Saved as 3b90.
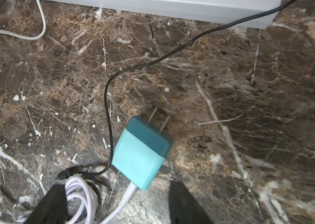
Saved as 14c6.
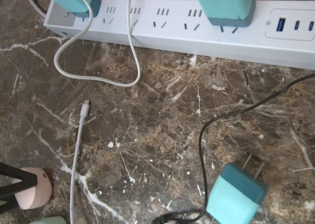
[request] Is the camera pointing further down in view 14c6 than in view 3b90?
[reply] No.
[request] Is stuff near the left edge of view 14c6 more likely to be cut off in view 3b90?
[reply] Yes.
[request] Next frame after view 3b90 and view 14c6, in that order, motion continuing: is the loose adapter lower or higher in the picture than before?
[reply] Lower.
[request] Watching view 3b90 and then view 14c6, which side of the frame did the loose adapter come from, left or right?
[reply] Left.
